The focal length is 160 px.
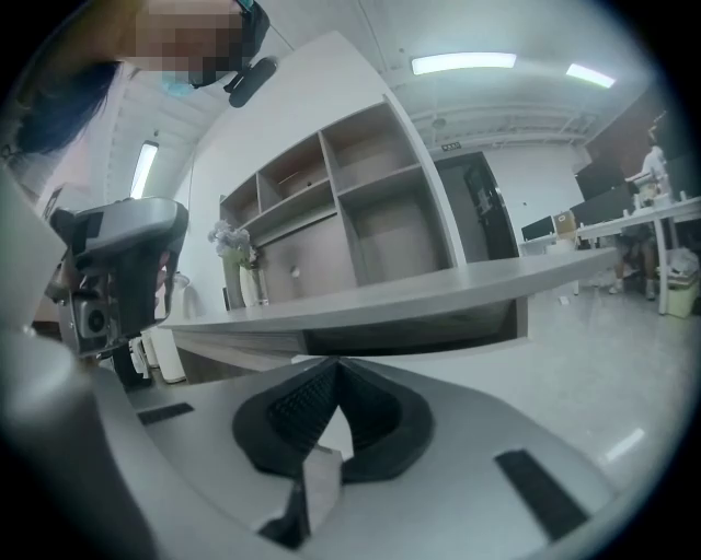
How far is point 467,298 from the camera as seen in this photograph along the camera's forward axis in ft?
0.256

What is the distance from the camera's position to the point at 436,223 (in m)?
0.409

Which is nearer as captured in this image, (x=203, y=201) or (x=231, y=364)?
(x=231, y=364)

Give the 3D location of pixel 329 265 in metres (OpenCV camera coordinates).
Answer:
(-0.074, -0.051, 0.619)

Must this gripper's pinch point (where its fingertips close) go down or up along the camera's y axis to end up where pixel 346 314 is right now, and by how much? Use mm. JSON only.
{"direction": "up", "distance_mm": 30}

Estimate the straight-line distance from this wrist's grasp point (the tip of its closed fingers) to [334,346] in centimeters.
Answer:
7.0

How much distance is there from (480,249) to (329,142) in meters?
3.454

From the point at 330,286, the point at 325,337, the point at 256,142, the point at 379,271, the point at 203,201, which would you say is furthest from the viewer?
the point at 203,201

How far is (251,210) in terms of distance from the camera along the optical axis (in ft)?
2.491

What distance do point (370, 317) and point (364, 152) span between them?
66.0cm

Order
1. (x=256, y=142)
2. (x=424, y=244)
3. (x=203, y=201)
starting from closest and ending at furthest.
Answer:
(x=424, y=244)
(x=256, y=142)
(x=203, y=201)

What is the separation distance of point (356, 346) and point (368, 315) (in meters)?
0.081

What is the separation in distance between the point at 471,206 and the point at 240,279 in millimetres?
3863

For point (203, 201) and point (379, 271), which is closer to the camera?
point (379, 271)

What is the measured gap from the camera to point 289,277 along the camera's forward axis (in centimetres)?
69.7

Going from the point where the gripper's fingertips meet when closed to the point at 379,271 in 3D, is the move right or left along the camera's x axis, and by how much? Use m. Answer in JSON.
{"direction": "right", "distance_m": 0.110}

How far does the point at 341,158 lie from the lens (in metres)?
0.562

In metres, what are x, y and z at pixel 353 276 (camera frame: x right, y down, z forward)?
(0.012, -0.006, 0.439)

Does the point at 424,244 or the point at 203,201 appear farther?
the point at 203,201

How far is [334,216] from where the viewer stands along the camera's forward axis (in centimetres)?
59.1

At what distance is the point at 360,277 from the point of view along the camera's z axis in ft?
1.583

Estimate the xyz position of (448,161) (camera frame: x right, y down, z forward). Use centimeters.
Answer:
(202.7, -238.8, 263.5)

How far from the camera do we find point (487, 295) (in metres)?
0.073

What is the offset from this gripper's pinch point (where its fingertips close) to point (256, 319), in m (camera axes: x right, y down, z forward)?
(-0.077, -0.015, 0.031)

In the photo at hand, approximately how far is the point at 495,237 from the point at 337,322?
145.44 inches

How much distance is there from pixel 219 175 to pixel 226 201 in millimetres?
646

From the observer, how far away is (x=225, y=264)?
67.5 centimetres
